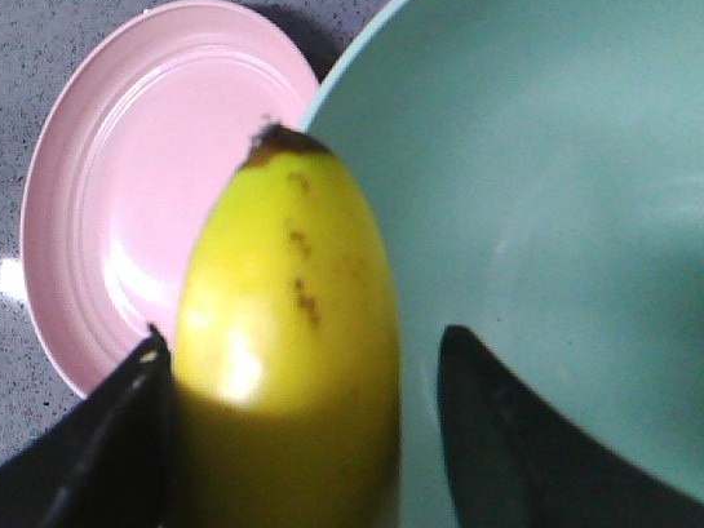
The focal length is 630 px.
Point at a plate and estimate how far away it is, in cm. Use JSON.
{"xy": [149, 131], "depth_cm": 34.6}
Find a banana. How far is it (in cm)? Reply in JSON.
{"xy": [286, 354], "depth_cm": 9.2}
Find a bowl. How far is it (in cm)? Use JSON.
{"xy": [513, 114], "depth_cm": 20.3}
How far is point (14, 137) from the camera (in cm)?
42.4
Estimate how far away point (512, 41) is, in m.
0.18
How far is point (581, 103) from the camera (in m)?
0.20
